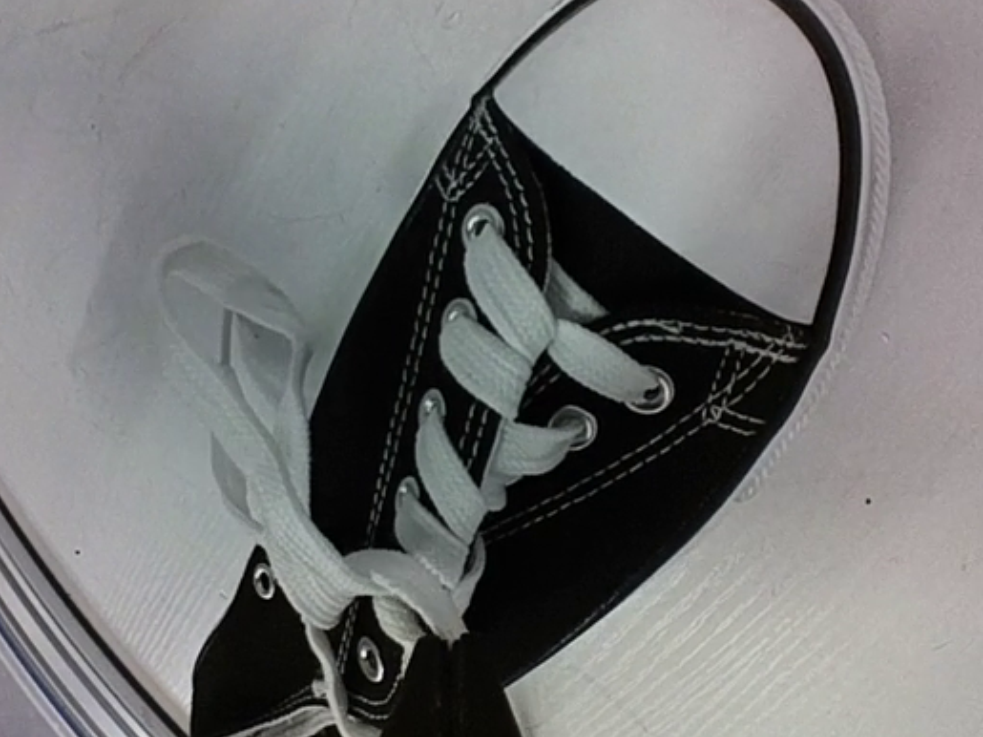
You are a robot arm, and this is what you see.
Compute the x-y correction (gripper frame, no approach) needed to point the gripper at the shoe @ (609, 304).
The in-plane displacement from the gripper axis to the shoe @ (609, 304) amounts to 0.9 in to the right and 1.7 in up.
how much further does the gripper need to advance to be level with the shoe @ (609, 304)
The approach-axis offset between the TCP and the shoe @ (609, 304) is 1.4 in.
